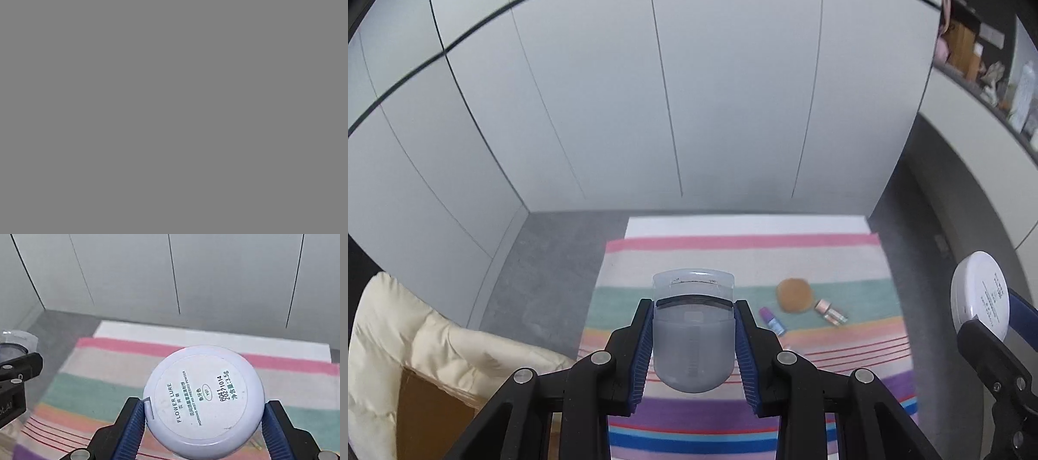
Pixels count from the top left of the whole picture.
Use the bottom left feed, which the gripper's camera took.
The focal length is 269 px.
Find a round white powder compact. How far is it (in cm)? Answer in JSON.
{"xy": [203, 405], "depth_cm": 11.1}
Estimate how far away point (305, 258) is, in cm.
83.4
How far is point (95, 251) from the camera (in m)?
1.033
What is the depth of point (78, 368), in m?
0.538
